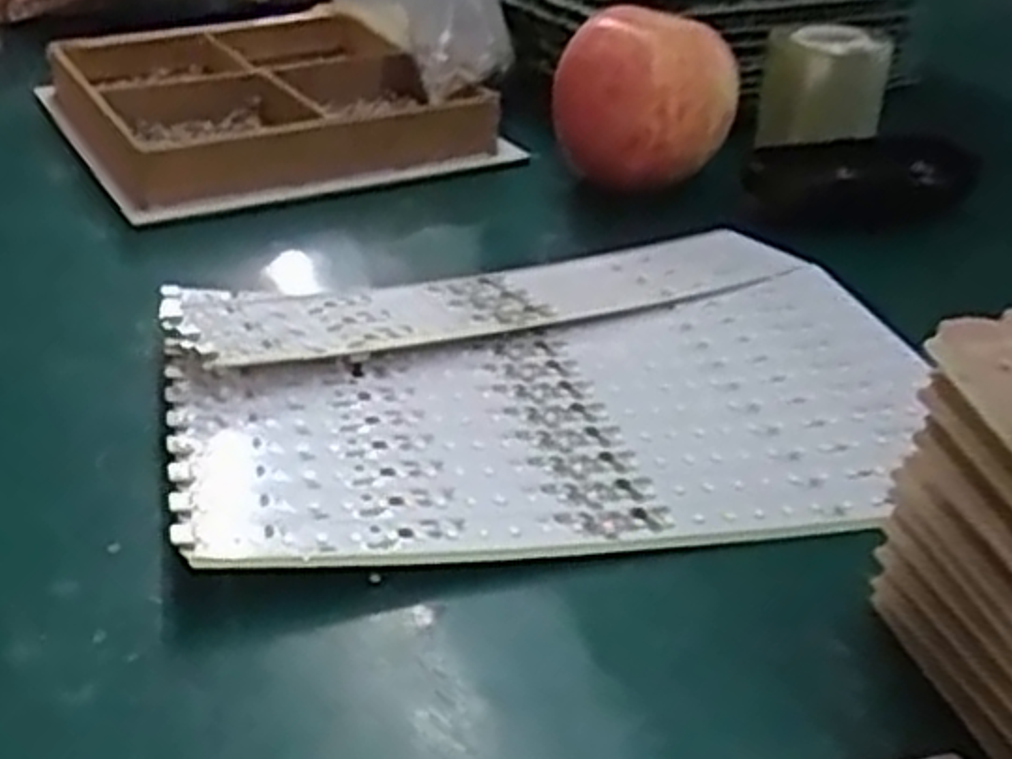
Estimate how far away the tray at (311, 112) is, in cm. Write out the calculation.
Opposite edges: (74, 149), (495, 90)
Real size: about 25.1 cm
Apparent size = sqrt((495 - 74)^2 + (149 - 90)^2) = 425 px
Focal length: about 1250 px
Depth = focal length * real size / apparent size = 1250 * 25.1 / 425 = 73.8 cm
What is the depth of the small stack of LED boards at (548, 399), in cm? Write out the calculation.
Opposite edges: (166, 438), (930, 371)
Real size: about 29.3 cm
Apparent size = sqrt((930 - 166)^2 + (438 - 371)^2) = 767 px
Depth = focal length * real size / apparent size = 1250 * 29.3 / 767 = 47.8 cm
